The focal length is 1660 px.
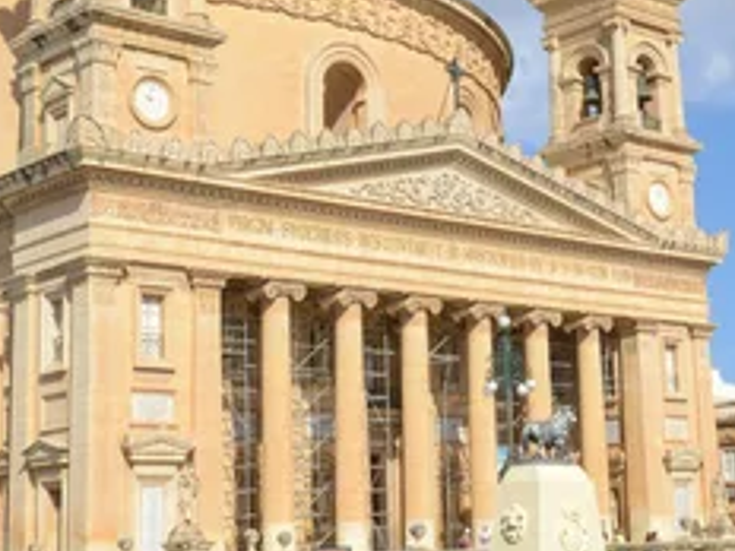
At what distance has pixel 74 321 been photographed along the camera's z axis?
129 ft

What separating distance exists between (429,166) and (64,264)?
36.8 ft

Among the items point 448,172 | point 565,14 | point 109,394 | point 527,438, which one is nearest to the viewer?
point 527,438

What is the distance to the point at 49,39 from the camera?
42389 millimetres

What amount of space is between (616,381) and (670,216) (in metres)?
6.65

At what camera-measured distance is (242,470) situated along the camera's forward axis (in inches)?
1740

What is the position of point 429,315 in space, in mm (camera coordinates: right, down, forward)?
(1747, 1109, 46651)

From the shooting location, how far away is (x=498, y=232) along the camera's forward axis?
47.5 meters

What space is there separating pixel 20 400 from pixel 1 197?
510cm

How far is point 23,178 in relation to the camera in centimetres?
4072

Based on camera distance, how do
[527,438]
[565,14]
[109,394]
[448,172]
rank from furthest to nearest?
[565,14] > [448,172] > [109,394] > [527,438]

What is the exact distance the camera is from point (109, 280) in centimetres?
3910

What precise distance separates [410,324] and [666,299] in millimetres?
11070

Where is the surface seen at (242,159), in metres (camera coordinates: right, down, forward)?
(-3.12, -2.91, 41.73)

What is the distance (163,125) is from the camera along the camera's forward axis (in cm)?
4166

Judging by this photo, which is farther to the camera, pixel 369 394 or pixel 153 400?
pixel 369 394

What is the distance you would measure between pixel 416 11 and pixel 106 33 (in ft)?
58.8

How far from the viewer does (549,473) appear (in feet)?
68.6

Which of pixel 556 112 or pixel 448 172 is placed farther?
pixel 556 112

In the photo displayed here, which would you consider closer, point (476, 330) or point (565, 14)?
point (476, 330)

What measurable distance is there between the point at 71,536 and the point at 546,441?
19152 mm

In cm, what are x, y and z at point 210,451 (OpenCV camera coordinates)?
(-378, 425, 4054)

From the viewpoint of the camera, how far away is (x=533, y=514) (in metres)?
20.6
